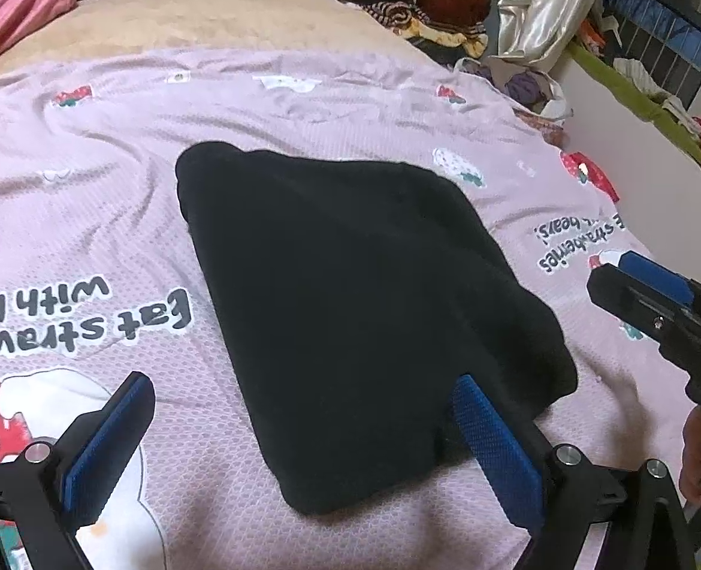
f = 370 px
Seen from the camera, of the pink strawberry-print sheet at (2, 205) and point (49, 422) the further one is the pink strawberry-print sheet at (2, 205).
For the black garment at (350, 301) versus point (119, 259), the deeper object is point (119, 259).
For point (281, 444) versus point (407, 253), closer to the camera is point (281, 444).
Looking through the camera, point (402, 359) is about 0.169 meters away.
